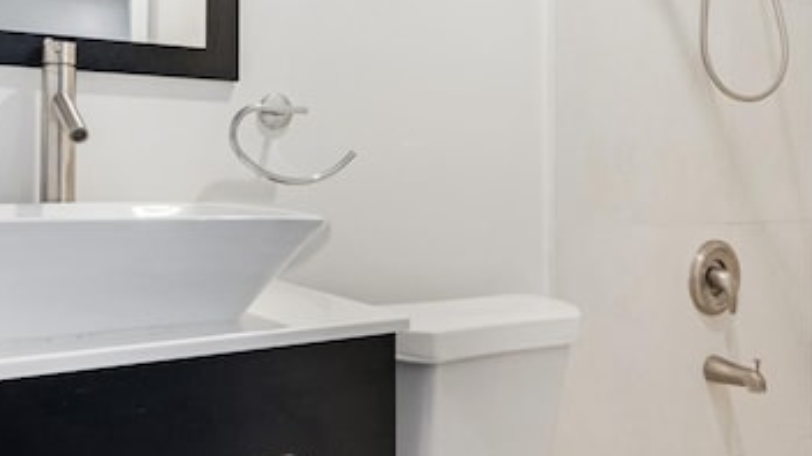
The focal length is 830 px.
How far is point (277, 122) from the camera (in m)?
1.337
